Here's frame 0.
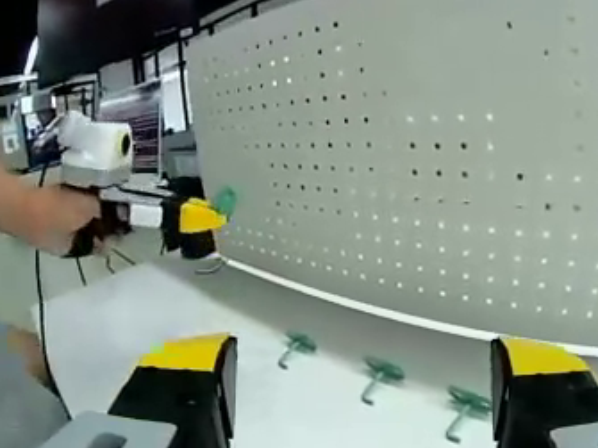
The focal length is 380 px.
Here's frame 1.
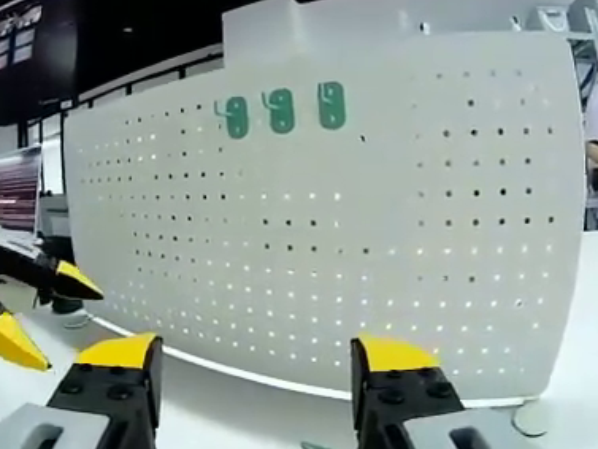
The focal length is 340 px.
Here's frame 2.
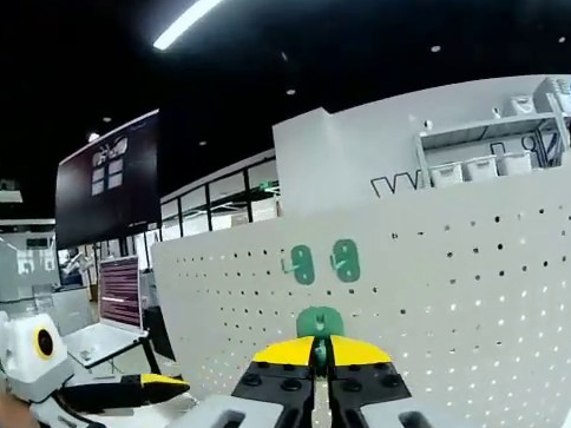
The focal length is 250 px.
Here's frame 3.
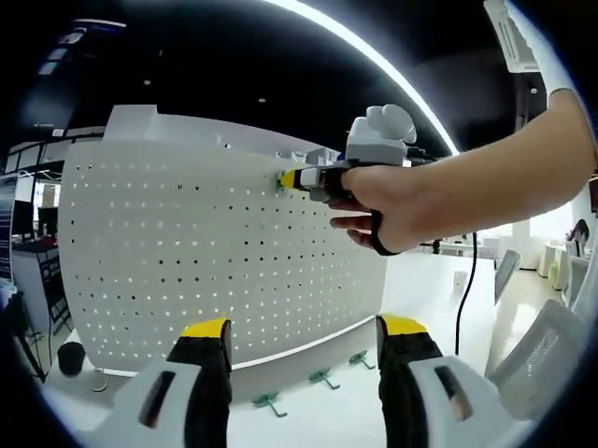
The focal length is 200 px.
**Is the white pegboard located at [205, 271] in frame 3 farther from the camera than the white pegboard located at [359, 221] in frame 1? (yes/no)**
No

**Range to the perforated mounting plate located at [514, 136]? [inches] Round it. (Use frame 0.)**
11

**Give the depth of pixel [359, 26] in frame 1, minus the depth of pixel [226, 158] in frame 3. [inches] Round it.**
88

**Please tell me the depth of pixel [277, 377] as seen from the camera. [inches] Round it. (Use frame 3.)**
10

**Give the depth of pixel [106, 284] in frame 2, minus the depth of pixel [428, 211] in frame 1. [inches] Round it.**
18

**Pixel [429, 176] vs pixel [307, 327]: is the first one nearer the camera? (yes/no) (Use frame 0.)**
Yes

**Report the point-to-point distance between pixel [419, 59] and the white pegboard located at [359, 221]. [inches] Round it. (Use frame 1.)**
6

